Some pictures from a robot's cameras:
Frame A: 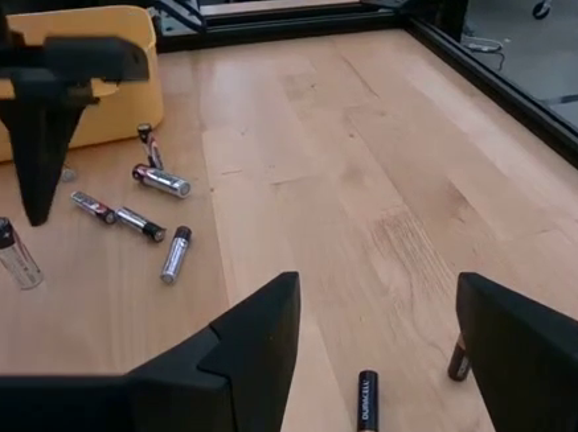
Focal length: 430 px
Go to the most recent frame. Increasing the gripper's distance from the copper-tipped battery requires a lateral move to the right.
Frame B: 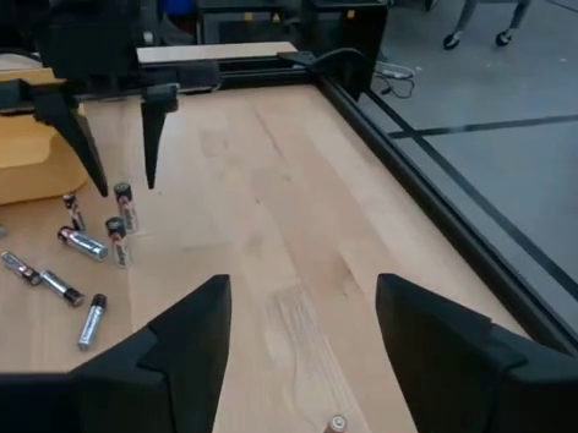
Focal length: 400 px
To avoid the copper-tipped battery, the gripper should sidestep right.
